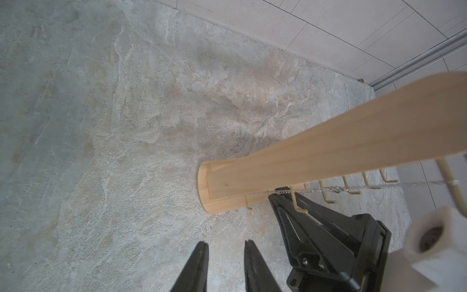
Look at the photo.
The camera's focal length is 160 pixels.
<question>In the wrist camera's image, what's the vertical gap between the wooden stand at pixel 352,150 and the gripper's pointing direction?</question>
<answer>5.4 centimeters up</answer>
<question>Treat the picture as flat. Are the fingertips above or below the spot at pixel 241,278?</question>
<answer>Above</answer>
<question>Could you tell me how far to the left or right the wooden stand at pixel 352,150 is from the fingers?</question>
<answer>5.9 centimeters to the right</answer>
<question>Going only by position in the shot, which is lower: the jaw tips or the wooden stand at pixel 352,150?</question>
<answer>The jaw tips</answer>
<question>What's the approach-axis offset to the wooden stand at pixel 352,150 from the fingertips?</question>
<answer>Around 0.7 centimeters</answer>
